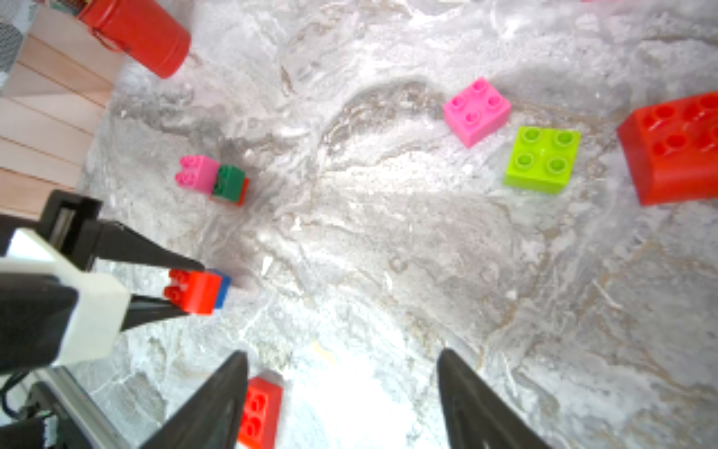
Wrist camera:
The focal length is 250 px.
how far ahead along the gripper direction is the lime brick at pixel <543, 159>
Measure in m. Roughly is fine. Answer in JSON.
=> {"estimate_m": 0.09}
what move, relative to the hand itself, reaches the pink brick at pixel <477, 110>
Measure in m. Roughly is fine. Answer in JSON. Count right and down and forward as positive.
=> {"right_m": 0.09, "down_m": -0.07, "forward_m": 0.13}
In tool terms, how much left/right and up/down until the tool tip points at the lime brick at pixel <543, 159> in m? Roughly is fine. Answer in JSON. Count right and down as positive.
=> {"right_m": 0.12, "down_m": -0.05}
